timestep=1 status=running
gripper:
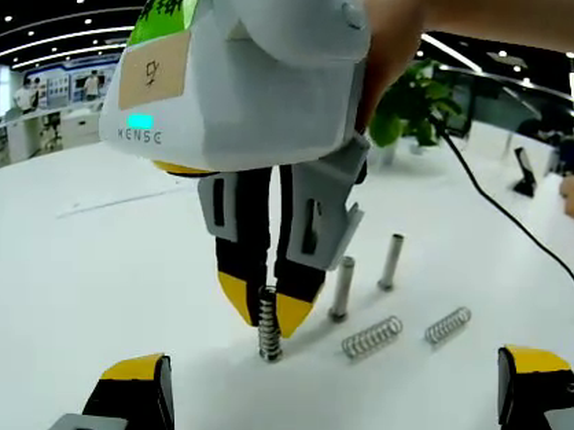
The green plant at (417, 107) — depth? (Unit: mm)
581 millimeters

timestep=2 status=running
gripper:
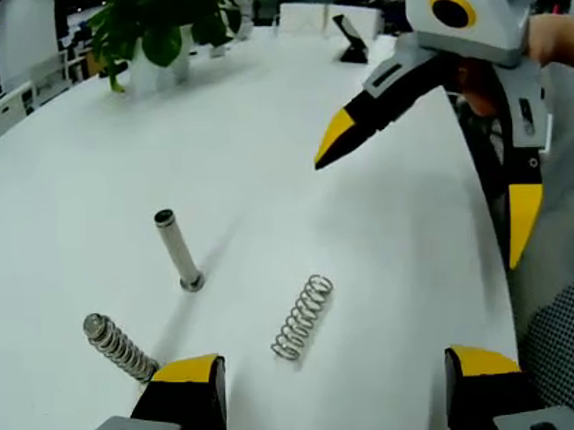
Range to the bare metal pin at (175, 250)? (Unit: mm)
160 millimeters

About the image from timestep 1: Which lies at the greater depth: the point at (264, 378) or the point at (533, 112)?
the point at (533, 112)

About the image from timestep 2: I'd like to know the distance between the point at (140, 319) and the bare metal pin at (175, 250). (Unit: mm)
57 millimeters

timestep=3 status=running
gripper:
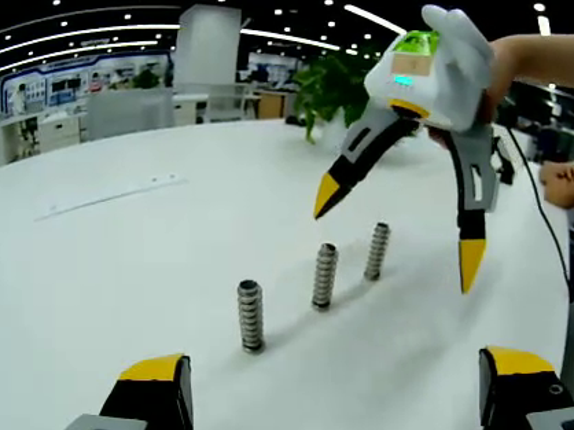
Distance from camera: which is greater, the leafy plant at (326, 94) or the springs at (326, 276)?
the leafy plant

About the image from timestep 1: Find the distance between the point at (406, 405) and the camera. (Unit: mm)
155 millimeters

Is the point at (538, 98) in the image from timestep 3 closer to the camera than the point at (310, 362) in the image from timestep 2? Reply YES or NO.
NO

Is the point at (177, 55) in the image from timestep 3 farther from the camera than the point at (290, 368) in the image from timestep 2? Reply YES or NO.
YES

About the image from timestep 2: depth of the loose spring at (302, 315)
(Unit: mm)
158 millimeters

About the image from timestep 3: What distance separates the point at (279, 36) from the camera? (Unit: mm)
5300 millimeters

